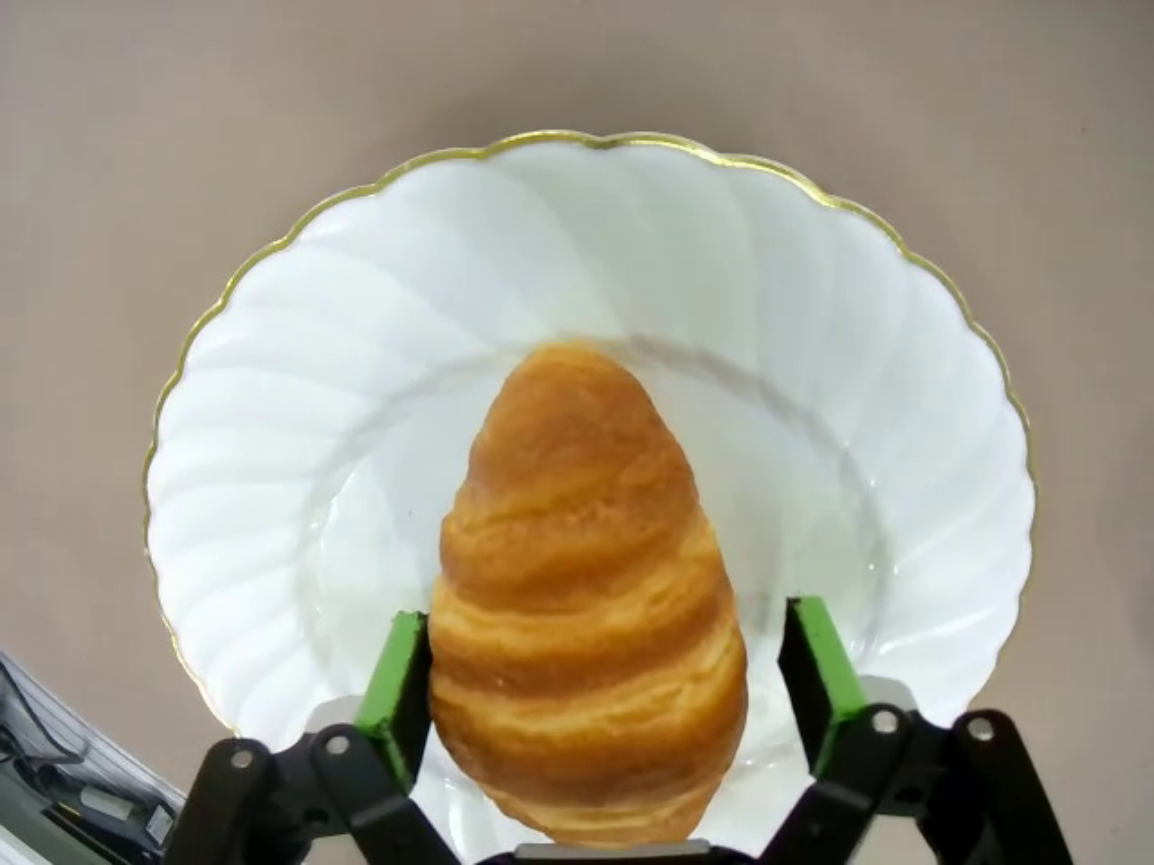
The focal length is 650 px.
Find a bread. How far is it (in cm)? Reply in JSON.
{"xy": [588, 595], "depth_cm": 10.7}
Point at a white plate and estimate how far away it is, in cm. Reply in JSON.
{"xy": [269, 361], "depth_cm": 11.9}
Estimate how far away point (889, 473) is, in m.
0.127
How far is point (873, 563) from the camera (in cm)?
13.7
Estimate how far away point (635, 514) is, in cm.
10.9
